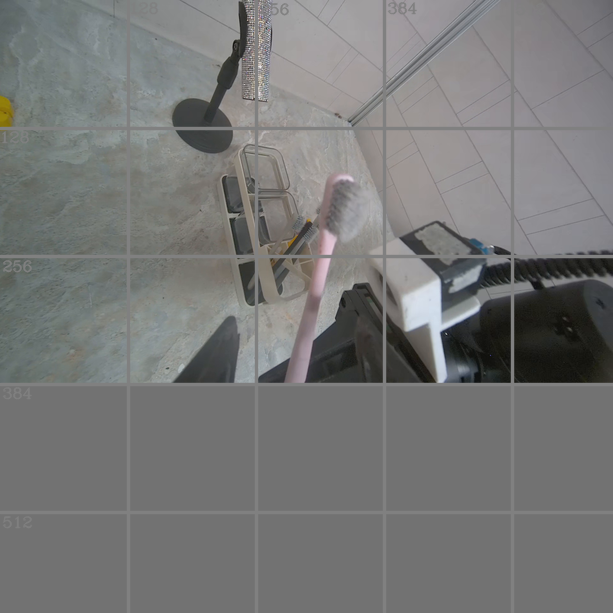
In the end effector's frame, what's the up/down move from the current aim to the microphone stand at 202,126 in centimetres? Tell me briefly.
Target offset 2.3 centimetres up.
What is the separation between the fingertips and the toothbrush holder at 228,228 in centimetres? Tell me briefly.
My estimate: 29.5 centimetres.
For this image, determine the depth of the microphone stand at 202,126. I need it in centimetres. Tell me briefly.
About 40.9 centimetres.
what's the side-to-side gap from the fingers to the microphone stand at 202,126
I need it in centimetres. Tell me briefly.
That's 18.1 centimetres left.
